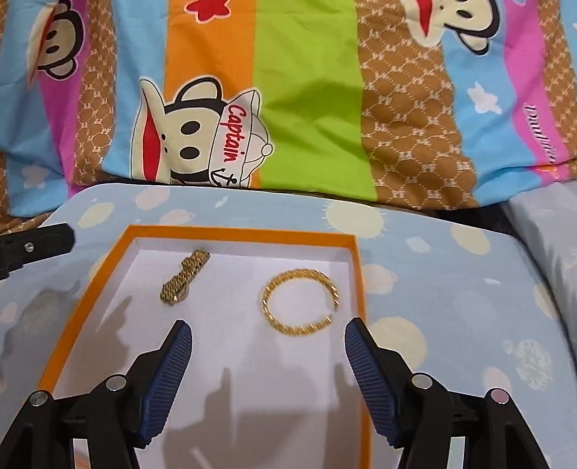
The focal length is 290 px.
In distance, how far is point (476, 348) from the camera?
0.180 m

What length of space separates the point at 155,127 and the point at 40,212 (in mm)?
319

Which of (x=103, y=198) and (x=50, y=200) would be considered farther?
(x=50, y=200)

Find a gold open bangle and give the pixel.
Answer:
(298, 302)

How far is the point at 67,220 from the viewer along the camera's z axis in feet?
1.009

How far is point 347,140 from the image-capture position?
371 millimetres

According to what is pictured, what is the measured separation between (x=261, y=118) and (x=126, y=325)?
12.11 inches

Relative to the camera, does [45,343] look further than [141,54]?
No

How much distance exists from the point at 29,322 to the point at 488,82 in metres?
0.683

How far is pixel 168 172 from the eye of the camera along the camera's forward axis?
15.30 inches

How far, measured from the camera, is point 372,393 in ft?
0.261

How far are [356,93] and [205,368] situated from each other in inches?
14.14

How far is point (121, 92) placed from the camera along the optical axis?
37.3 centimetres

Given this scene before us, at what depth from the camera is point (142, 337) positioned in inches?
7.45

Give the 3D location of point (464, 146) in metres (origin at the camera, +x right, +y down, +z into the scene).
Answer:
(0.236, -0.120, 0.321)

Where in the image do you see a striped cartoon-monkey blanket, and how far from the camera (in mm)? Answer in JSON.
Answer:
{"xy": [267, 81], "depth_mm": 356}

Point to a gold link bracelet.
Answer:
[184,277]

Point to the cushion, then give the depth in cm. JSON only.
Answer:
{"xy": [453, 290], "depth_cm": 22.5}

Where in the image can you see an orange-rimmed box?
(348, 313)

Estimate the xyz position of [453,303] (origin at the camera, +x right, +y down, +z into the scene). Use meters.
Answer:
(0.144, 0.057, 0.214)

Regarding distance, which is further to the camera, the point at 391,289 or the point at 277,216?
the point at 277,216

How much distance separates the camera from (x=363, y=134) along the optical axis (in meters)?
0.366
